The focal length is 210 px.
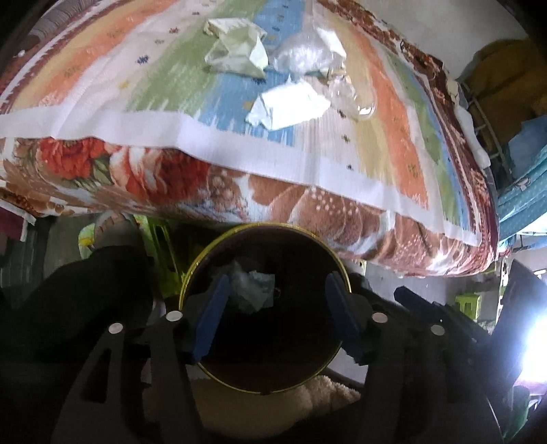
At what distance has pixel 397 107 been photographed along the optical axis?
1.332 feet

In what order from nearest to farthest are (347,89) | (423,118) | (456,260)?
(347,89)
(456,260)
(423,118)

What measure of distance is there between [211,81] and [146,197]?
172 millimetres

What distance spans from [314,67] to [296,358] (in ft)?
1.58

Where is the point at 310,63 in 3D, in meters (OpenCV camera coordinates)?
(0.053, -0.259, 0.257)

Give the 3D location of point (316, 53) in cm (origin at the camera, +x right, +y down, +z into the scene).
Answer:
(6.3, -27.1, 24.4)

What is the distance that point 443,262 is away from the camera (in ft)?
1.32

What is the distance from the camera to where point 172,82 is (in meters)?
0.20

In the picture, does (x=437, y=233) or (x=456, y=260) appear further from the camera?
(x=456, y=260)

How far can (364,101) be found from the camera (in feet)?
1.13

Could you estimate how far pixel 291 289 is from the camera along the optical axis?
1.488 ft

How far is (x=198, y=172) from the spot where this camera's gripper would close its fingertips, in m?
0.14

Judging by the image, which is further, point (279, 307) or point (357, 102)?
point (279, 307)

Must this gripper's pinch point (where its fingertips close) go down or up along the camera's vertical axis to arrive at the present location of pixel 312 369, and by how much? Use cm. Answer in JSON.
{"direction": "down", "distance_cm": 18.2}

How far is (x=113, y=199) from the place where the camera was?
22.8 centimetres

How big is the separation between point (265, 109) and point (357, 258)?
308mm

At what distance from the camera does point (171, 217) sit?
260 millimetres

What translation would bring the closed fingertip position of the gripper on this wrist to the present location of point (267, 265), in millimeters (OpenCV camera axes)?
(-22, 59, 361)

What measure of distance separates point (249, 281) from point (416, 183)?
0.41m

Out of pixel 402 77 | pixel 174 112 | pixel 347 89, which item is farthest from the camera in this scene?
pixel 402 77

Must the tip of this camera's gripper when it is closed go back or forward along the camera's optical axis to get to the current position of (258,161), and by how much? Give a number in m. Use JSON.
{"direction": "forward", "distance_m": 0.091}

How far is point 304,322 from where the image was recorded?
1.240ft

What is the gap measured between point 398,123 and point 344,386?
23.28 inches

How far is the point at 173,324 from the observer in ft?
0.23

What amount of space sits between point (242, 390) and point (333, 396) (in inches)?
8.70

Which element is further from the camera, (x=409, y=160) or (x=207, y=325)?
(x=409, y=160)

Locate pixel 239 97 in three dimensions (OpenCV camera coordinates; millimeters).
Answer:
(-49, -166, 233)
